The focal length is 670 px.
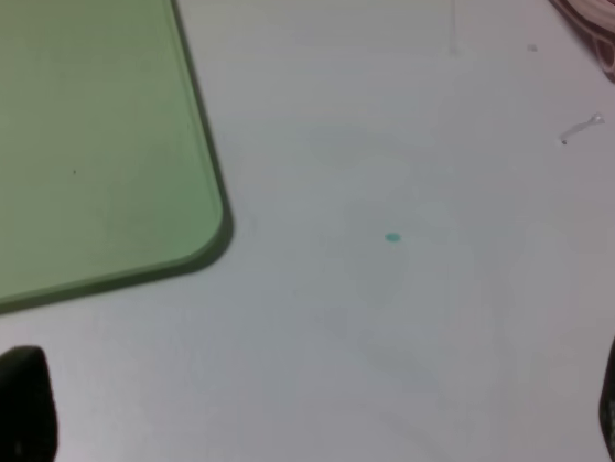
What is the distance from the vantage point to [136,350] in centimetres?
36.3

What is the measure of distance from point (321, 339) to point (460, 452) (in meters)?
0.091

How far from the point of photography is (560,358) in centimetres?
37.3

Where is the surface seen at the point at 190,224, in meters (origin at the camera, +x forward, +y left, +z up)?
(0.403, 0.071, 0.004)

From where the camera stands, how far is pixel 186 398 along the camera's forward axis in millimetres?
350

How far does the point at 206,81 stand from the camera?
1.537ft

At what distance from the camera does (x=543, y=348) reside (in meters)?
0.375

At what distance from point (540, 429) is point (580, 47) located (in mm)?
293

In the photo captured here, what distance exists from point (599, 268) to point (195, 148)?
0.258 m

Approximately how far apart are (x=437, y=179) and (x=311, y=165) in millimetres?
81

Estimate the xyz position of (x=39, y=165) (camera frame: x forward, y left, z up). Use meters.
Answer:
(0.420, 0.168, 0.041)

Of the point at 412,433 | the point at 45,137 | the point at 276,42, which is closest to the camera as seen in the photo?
the point at 412,433

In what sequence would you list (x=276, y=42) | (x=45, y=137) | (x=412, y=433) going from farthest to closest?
1. (x=276, y=42)
2. (x=45, y=137)
3. (x=412, y=433)

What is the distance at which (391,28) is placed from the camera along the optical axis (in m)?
0.506

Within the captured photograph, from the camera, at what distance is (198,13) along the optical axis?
19.83 inches

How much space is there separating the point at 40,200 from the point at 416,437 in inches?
10.13

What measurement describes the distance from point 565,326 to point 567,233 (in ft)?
0.208

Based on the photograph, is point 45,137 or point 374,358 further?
point 45,137

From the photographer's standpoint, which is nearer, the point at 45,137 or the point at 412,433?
the point at 412,433

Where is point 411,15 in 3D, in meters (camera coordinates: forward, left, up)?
(0.513, -0.080, 0.164)

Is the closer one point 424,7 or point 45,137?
point 45,137

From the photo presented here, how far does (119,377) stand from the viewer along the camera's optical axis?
0.354 m

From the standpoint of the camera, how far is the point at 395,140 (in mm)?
448
